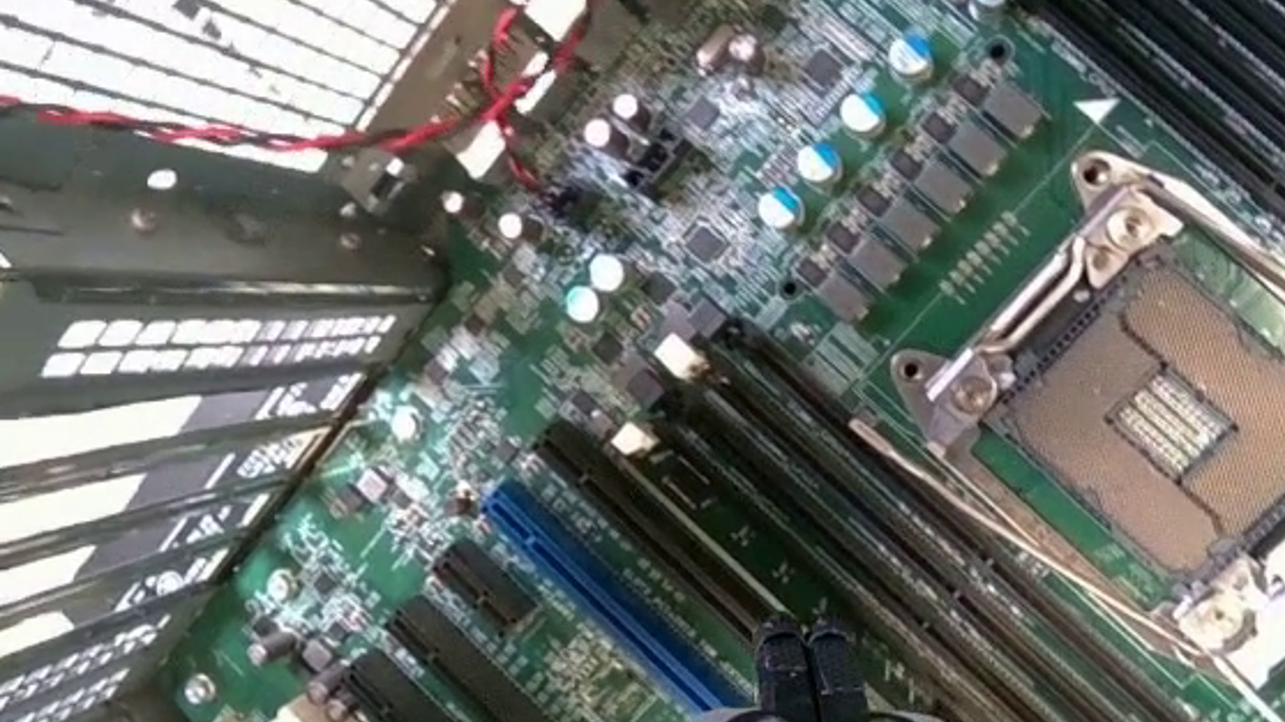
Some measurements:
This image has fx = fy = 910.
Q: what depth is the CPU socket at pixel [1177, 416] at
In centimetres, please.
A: That's 18.9 cm.
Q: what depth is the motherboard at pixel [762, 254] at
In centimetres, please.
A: That's 20.4 cm.
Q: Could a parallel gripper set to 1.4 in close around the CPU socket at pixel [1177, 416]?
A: no
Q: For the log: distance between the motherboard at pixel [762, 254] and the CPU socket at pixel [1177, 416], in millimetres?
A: Around 95 mm.
